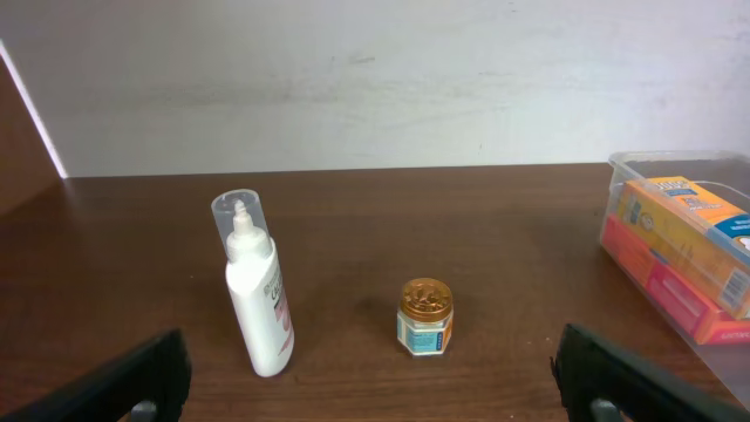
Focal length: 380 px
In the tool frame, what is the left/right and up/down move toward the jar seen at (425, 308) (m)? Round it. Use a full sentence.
The in-plane displacement from the gripper axis to the jar seen at (425, 308) amounts to 0.04 metres to the right and 0.11 metres down.
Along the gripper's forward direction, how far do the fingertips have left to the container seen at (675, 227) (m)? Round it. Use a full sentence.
Along the gripper's pointing direction, the container seen at (675, 227) lies ahead of the fingertips by 0.20 metres.
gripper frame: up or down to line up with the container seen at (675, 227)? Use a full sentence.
To aim directly at the container seen at (675, 227), the end effector must shift, in its own frame, down.
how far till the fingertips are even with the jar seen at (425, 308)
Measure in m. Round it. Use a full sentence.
The forward offset of the jar seen at (425, 308) from the gripper's fingertips along the gripper's axis is 0.15 metres.
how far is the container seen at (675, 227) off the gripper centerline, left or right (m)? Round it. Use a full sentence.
Relative to the jaws, the side-to-side position of the container seen at (675, 227) is 0.25 metres to the right.
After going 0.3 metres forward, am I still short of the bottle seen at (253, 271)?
no
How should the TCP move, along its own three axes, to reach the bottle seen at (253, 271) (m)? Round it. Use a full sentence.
Measured from the fingertips in the gripper's own frame, the bottle seen at (253, 271) lies 0.08 metres to the left, 0.07 metres down and 0.13 metres forward.
